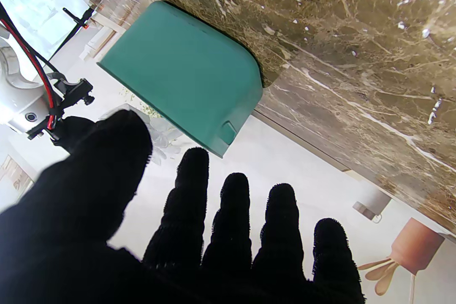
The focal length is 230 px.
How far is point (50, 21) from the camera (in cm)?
167.7
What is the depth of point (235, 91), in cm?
32.5
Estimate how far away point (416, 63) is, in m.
0.172
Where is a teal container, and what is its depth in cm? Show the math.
Position in the image: (179, 63)
Opposite edges: (158, 112), (221, 33)
Apparent size = √((221 − 158)² + (112 − 33)²) = 101 px
True size ≈ 14.2 cm
Distance from the camera = focal length × true size ÷ apparent size = 230 × 14.2 ÷ 101 = 32.3 cm
